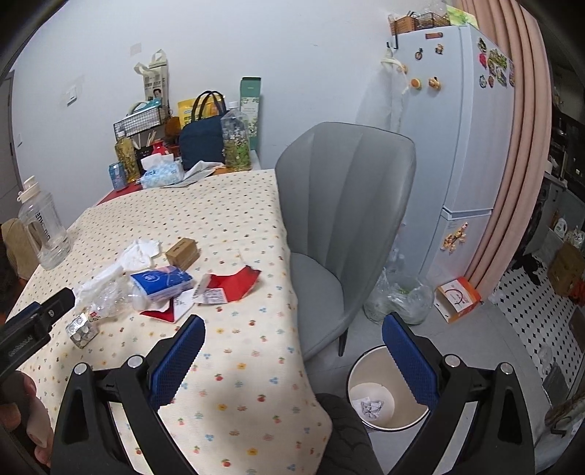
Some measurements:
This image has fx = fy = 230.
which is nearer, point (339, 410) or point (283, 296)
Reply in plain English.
That would be point (283, 296).

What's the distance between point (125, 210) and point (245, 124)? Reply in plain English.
roughly 44.5 cm

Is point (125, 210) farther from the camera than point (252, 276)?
yes

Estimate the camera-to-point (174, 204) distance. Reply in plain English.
The depth is 50.4 cm.

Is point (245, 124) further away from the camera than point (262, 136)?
no

